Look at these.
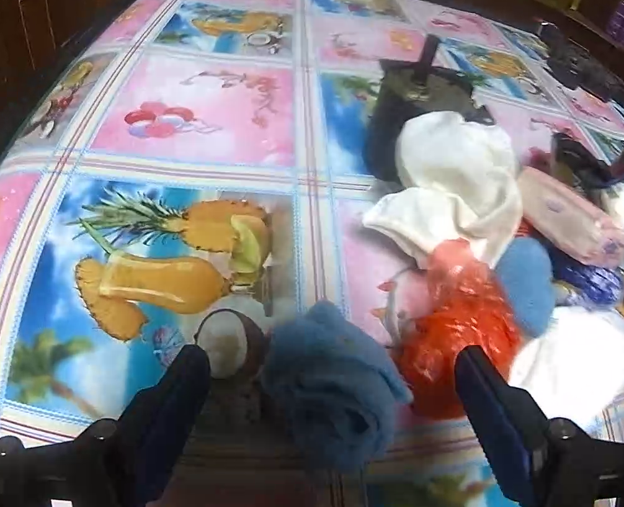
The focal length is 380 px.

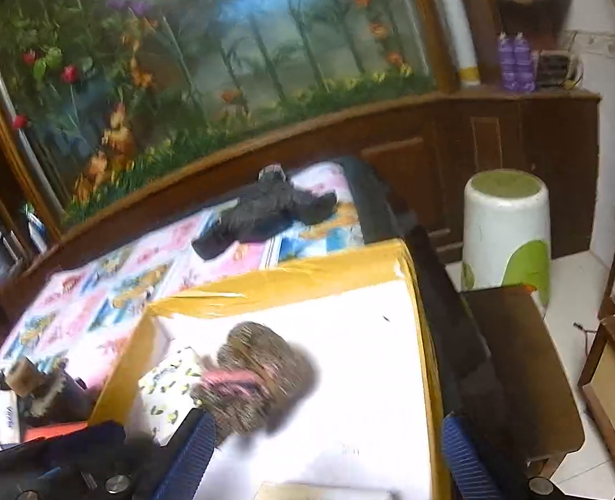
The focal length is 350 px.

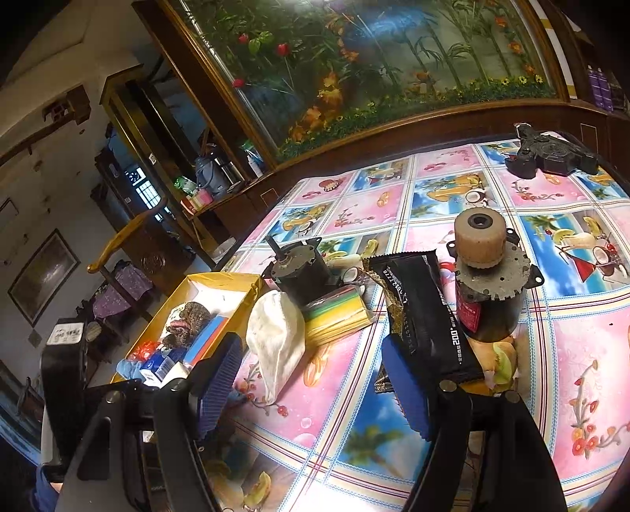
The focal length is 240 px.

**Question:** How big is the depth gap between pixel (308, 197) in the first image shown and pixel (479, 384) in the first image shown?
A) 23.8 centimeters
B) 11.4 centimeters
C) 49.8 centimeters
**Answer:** B

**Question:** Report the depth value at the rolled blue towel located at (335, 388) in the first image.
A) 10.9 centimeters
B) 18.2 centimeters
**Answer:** A

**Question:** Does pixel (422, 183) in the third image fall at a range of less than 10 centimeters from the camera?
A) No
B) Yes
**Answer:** A

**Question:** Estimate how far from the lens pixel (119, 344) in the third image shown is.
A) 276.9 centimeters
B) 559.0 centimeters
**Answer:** A

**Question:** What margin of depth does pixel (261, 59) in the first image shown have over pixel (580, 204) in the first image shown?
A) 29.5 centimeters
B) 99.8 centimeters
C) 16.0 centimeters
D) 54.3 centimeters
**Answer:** C

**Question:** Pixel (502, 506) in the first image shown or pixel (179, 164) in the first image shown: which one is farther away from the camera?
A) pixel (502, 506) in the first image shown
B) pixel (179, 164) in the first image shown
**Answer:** B

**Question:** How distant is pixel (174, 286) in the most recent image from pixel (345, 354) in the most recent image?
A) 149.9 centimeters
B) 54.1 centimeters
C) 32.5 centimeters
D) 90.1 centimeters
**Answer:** D

